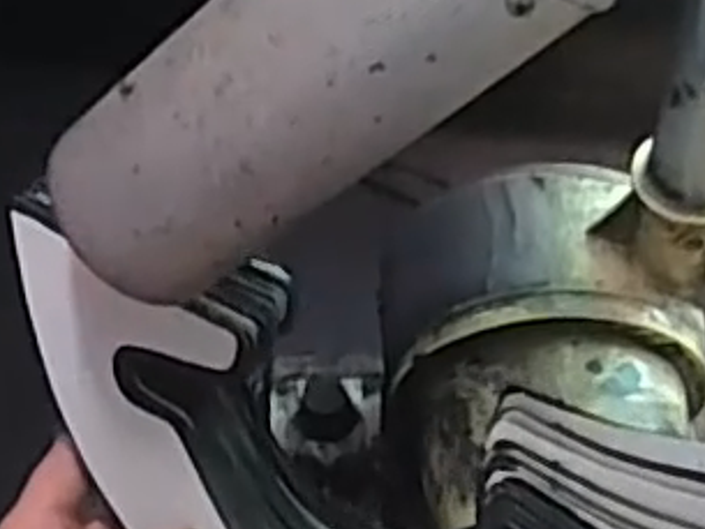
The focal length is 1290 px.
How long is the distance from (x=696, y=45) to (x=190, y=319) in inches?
7.06

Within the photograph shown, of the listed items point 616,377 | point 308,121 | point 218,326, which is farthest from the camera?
point 616,377

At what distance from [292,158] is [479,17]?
66mm

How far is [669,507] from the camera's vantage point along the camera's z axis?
14.59 inches

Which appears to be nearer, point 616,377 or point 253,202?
point 253,202

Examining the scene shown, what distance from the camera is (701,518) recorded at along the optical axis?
366mm

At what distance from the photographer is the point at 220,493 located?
17.46 inches

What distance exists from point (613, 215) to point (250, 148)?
0.575ft

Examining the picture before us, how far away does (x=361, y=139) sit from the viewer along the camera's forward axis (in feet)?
1.10

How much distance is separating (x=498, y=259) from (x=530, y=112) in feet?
0.92

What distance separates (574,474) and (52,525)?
183mm

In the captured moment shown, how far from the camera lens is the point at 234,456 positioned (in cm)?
44.9

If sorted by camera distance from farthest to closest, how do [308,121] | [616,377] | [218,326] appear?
[616,377], [218,326], [308,121]

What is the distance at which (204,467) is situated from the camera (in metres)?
0.44

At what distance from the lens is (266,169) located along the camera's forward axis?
0.35m

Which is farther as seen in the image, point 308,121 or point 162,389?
point 162,389

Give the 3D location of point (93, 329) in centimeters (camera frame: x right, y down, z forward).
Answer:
(-8.5, 2.1, 42.6)

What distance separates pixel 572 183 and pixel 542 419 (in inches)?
4.90

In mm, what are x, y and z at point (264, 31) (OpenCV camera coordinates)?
(-22, -59, 330)

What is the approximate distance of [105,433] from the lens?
438 millimetres

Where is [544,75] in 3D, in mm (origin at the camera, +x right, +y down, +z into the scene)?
(108, -106, 722)

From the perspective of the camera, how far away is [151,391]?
0.43 m
